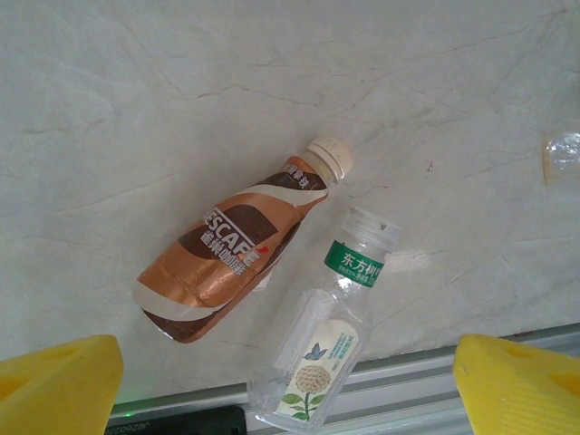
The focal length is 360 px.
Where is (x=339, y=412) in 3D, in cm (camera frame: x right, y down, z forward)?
(4.9, 17.5, 31.9)

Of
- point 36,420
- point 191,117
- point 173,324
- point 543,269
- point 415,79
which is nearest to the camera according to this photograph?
point 36,420

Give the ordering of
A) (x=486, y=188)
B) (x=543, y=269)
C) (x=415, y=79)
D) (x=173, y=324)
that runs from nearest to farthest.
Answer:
(x=173, y=324) < (x=415, y=79) < (x=486, y=188) < (x=543, y=269)

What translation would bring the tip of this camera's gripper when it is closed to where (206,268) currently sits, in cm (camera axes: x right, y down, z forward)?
(-4.7, -0.6, 11.6)

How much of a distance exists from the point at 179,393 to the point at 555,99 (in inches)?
15.43

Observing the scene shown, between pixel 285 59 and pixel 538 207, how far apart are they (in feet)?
0.827

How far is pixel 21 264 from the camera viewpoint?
0.245 meters

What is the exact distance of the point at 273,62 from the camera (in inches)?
9.64

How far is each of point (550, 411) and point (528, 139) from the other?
0.974 feet

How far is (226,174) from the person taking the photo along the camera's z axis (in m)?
0.256

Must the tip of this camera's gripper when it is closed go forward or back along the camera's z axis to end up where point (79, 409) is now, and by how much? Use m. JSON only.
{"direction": "back", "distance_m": 0.017}

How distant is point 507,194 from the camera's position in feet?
0.988

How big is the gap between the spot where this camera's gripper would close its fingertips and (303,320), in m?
0.152

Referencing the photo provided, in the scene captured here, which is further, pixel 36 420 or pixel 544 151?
pixel 544 151

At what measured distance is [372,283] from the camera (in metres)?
0.245

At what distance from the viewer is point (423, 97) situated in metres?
0.269

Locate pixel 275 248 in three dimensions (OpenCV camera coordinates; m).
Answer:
(-0.006, 0.019, 0.224)

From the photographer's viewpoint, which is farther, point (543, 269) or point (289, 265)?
point (543, 269)

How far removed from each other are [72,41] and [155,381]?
250mm

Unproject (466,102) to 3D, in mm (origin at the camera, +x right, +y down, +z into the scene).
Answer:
(142, -91, 276)

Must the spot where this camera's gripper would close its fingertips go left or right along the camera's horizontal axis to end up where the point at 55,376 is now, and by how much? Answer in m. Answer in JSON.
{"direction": "left", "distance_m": 0.045}

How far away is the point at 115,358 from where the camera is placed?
9.1cm

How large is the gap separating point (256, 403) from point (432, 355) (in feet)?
0.561

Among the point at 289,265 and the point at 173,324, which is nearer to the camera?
the point at 173,324

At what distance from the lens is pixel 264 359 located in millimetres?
265

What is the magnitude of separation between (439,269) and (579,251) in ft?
0.472

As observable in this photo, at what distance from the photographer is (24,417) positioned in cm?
6.0
